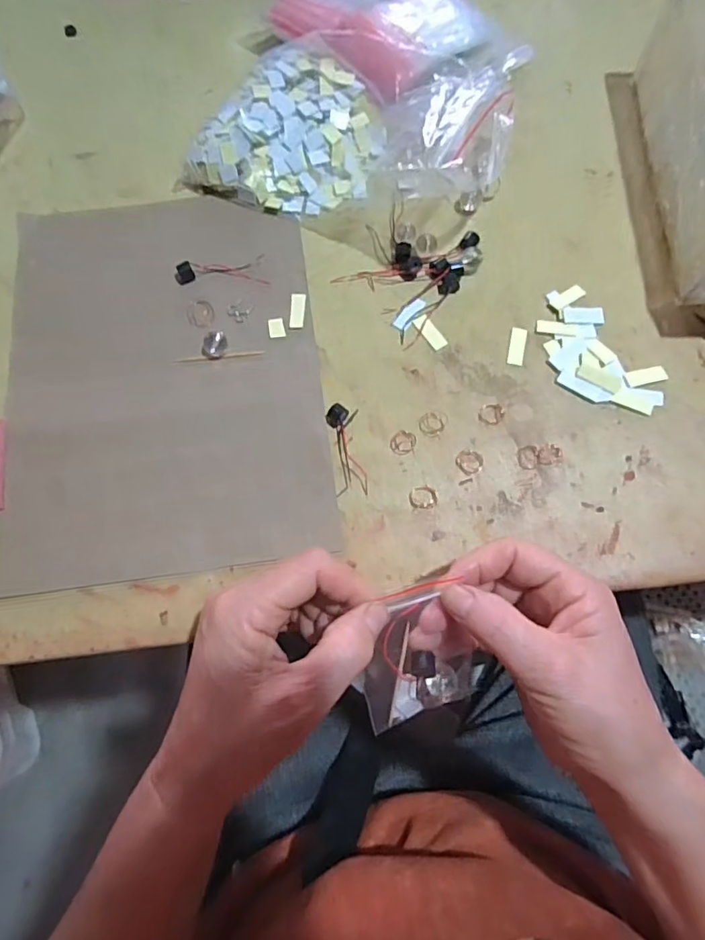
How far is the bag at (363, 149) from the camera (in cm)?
39.4
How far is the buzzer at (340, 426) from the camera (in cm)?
33.1
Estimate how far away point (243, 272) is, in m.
0.37
